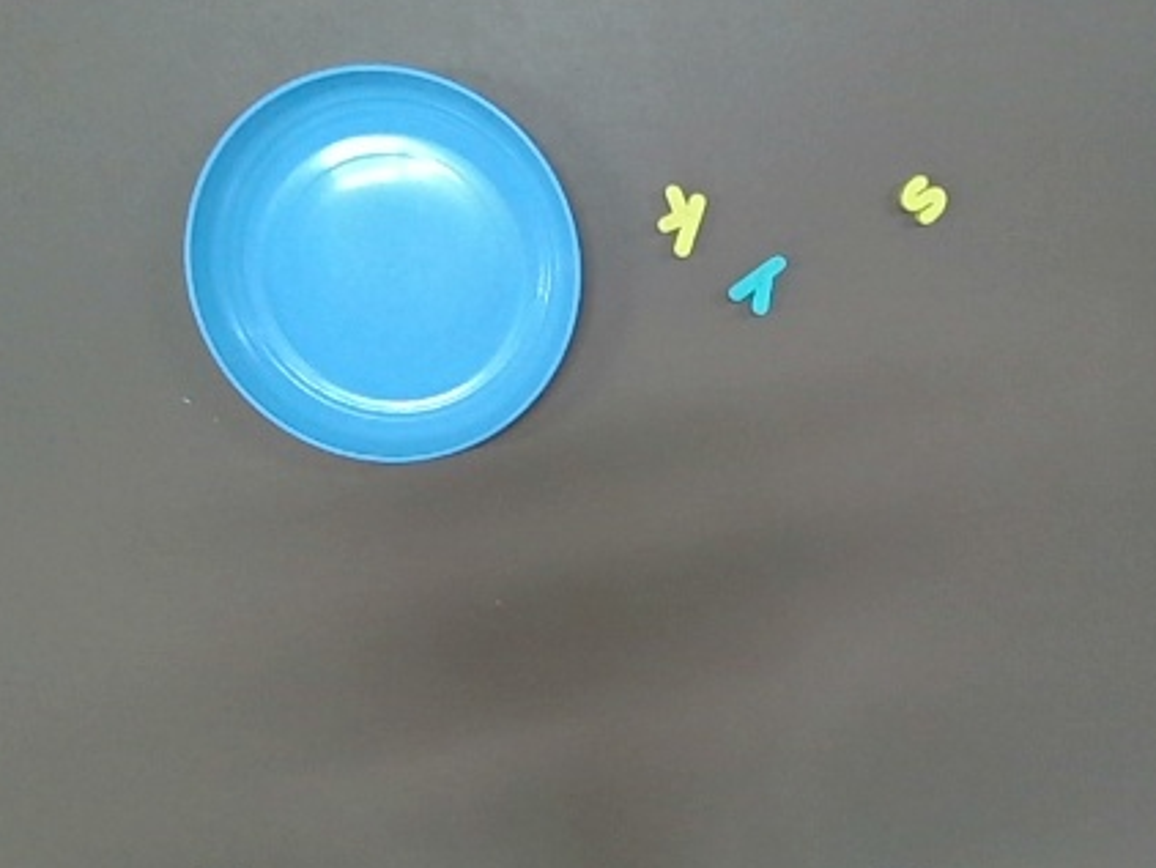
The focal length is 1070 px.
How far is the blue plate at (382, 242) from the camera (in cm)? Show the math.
Physical span ≈ 19.9 cm
Edge pixels: (187, 264), (579, 264)
Span in the image = 579 - 187 = 392 px
Distance from the camera = focal length × physical span / span in the image = 1070 × 19.9 / 392 = 54.3 cm
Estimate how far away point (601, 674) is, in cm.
63.4
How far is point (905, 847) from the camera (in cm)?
68.3
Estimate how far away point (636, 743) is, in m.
0.649
